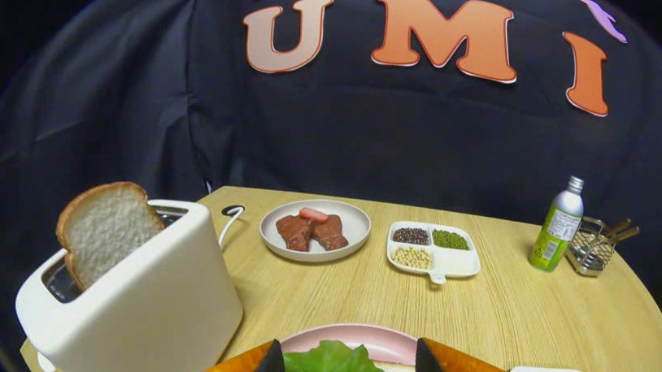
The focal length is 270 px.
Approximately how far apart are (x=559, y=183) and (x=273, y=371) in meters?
0.811

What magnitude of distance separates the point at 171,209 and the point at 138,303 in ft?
0.437

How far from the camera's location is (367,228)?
0.480 m

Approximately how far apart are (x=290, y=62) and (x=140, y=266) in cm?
76.3

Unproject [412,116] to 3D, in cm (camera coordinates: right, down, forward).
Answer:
(20.6, -21.7, 65.7)

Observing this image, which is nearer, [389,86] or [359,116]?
[389,86]

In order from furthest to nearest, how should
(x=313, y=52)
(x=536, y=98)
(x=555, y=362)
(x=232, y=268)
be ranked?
1. (x=313, y=52)
2. (x=536, y=98)
3. (x=232, y=268)
4. (x=555, y=362)

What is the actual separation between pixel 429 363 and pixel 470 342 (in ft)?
0.697

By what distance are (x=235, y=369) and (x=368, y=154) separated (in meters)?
0.700

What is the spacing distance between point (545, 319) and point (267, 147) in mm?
892

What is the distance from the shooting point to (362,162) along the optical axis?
29.82 inches

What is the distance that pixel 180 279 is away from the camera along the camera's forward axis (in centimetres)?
17.2

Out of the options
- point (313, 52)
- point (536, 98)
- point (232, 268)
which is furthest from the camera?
point (313, 52)

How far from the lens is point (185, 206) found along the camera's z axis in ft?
0.774

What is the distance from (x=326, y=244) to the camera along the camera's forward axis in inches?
17.31

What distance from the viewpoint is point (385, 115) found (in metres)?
0.685

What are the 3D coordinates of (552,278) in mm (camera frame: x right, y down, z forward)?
(413, 171, 339)

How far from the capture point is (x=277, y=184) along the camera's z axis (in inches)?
35.92

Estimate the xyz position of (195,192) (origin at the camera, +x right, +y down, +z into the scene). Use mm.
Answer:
(-516, 4, 930)

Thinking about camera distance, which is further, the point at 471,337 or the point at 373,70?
the point at 373,70

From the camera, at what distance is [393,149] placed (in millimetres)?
709

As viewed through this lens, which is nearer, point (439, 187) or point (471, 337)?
point (471, 337)

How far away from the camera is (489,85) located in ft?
1.795
